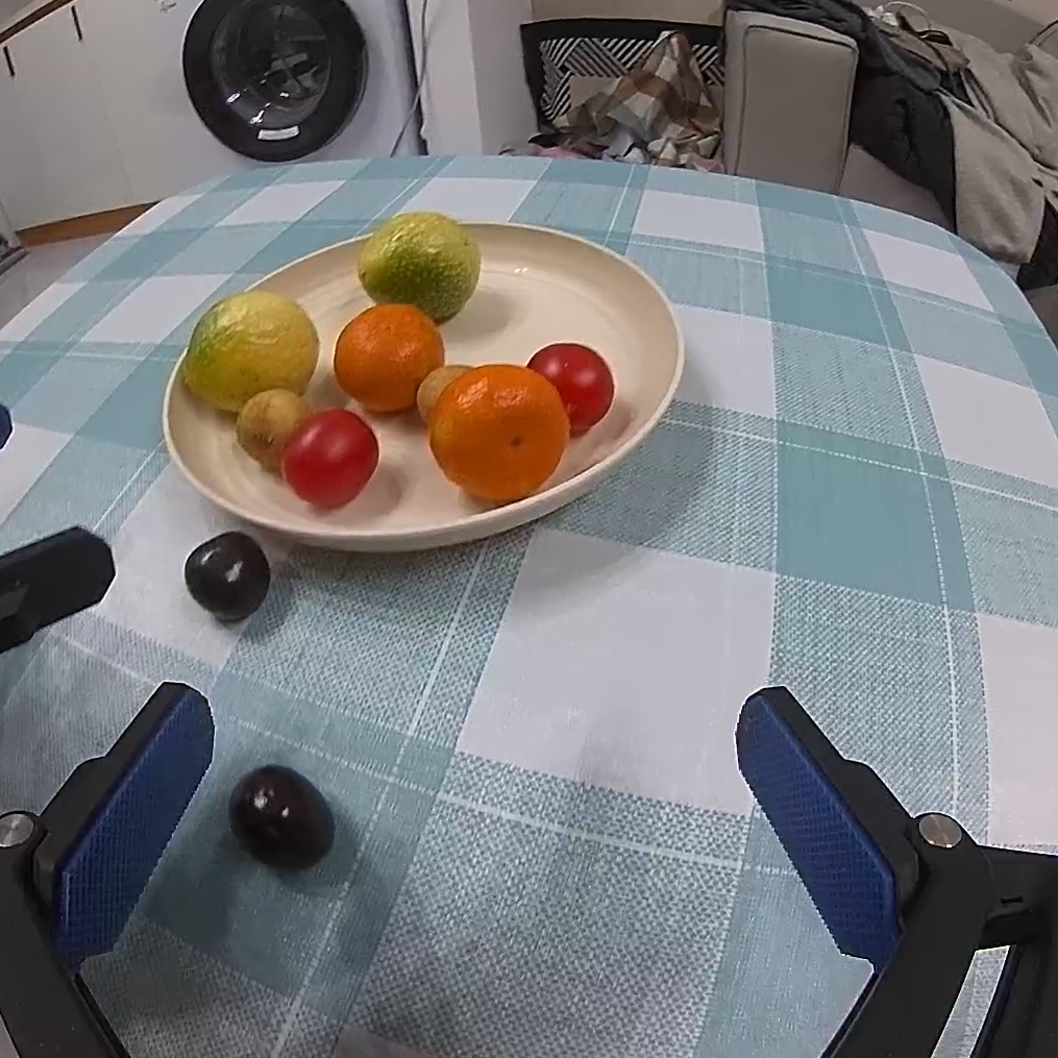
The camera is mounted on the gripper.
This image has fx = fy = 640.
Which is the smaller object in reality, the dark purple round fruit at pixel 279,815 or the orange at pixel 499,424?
the dark purple round fruit
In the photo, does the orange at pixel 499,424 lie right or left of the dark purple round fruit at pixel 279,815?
right
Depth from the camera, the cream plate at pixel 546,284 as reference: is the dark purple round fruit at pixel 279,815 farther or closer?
closer
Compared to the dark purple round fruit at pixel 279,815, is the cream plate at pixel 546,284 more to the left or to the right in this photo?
right
